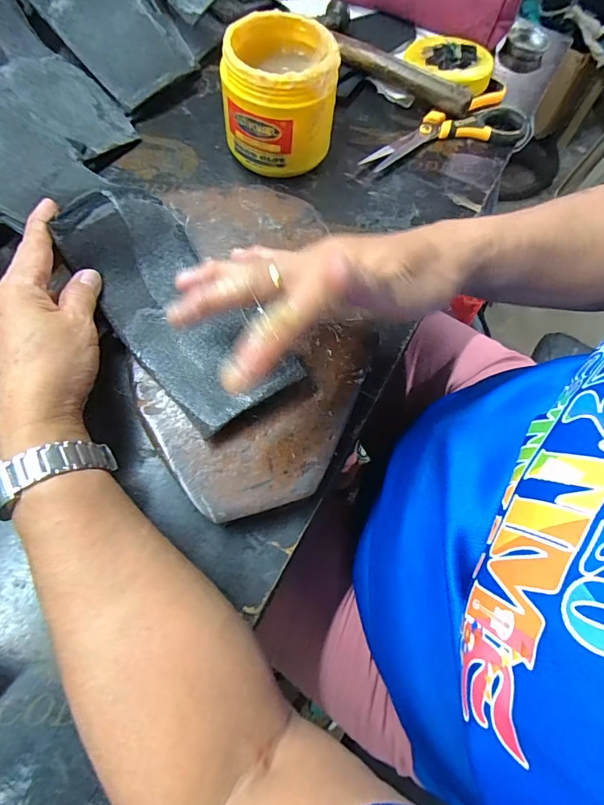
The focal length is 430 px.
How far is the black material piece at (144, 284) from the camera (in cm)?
28.5
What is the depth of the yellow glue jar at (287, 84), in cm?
37.0
